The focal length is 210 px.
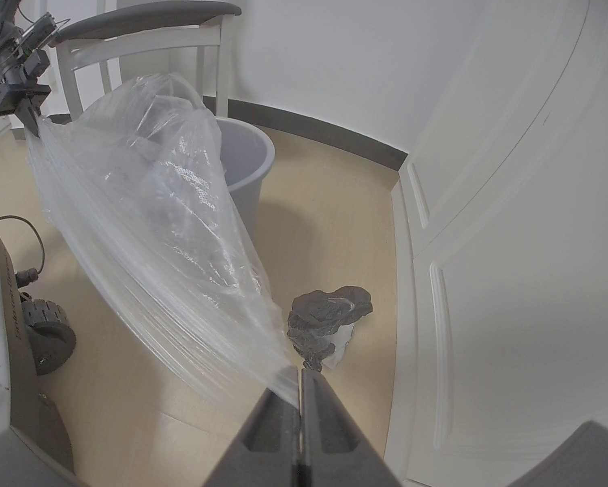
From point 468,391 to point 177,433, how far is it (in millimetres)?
412

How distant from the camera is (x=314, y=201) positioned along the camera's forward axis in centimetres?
61.7

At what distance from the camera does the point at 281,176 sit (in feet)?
2.154

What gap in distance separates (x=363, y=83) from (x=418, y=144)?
0.328 meters

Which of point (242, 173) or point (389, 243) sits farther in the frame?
point (389, 243)

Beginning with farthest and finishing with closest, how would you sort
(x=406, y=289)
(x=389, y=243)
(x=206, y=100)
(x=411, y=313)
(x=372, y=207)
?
(x=206, y=100)
(x=372, y=207)
(x=389, y=243)
(x=406, y=289)
(x=411, y=313)

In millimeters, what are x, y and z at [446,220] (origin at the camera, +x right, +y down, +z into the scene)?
(270, -47, 355)

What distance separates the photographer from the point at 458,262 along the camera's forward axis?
28.8 centimetres

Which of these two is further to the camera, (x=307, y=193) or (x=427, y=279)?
(x=307, y=193)

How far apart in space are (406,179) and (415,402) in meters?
0.583

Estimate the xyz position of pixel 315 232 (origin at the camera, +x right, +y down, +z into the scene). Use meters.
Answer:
(0.029, -0.027, 0.538)

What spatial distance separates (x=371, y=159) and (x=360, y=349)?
31.51 inches

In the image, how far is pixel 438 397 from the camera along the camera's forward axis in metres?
0.211

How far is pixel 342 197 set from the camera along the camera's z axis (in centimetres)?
66.3

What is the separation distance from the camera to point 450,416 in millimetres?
178

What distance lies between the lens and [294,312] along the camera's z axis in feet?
0.908

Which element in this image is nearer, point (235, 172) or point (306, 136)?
point (235, 172)

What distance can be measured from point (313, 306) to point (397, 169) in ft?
2.819

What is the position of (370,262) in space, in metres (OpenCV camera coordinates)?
(0.169, 0.046, 0.522)

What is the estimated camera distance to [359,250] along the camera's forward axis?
537mm

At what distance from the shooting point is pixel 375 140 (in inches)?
32.57

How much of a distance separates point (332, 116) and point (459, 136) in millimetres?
560

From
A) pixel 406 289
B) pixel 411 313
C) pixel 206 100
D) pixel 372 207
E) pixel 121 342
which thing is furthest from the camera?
pixel 206 100
